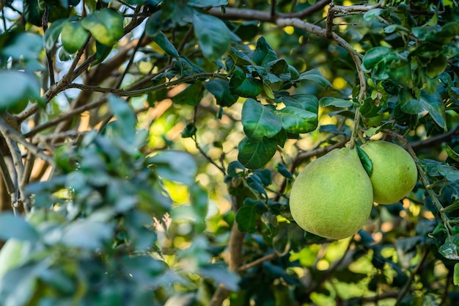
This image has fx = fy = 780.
The actual length of the fruit stem @ column 355, row 129 is close to 0.08 meters.
The depth at the green pomelo fruit @ column 332, row 195 is 1.32 meters.
Side to side, the width of the green pomelo fruit @ column 332, row 195 is about 0.14 meters.
The real width of the fruit stem @ column 355, row 129 is roughly 0.01 meters.
In this image, the depth of the fruit stem @ column 355, row 129 is roughly 1.43 meters.
